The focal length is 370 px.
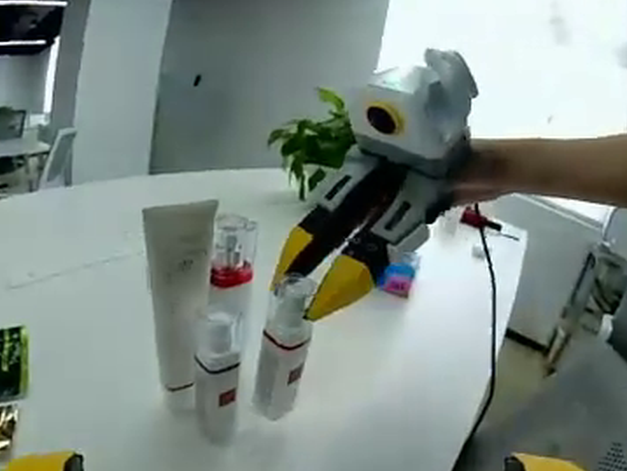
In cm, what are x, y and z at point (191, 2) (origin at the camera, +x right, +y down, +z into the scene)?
(-124.8, -258.8, 329.6)

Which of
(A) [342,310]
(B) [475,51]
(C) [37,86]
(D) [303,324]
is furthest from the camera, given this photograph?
(C) [37,86]

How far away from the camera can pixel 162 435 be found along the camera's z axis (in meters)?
0.26

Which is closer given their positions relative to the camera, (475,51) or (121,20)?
(475,51)

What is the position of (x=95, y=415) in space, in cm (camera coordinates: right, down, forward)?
(-19.3, 15.2, 25.6)

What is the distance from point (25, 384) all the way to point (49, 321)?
12.0 centimetres

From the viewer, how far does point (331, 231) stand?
26.9 centimetres

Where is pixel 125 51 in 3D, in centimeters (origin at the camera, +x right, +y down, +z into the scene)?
(-144.5, -152.9, 242.2)

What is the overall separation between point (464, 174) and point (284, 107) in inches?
113.19

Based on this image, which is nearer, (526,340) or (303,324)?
(303,324)

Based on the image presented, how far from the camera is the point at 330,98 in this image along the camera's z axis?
110.6 centimetres

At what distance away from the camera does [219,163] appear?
11.118ft

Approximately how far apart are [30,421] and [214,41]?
3704 mm

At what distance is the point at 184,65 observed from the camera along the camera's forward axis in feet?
11.30

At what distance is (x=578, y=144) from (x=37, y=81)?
6594 mm

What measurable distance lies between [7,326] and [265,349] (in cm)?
34.9

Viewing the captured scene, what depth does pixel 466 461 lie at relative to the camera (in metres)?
0.29

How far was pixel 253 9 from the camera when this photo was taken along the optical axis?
9.616 feet

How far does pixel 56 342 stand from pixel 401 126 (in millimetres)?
404

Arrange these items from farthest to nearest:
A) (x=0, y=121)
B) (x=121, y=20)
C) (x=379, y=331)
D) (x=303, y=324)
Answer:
(x=0, y=121) > (x=121, y=20) > (x=379, y=331) > (x=303, y=324)

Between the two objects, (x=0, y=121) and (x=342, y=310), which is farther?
(x=0, y=121)

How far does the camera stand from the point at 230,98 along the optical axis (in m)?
3.20

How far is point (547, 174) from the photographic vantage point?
251 millimetres
